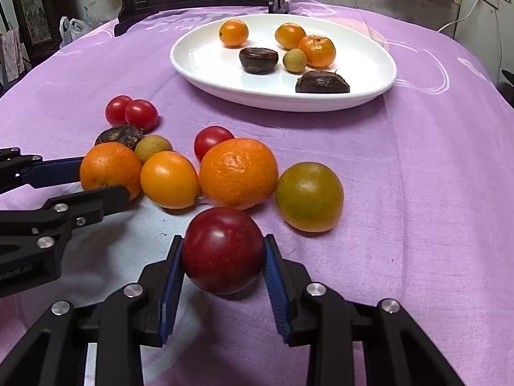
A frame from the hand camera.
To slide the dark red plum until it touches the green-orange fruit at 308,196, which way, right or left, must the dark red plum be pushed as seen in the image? right
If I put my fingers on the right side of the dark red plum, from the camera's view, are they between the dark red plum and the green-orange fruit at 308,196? yes
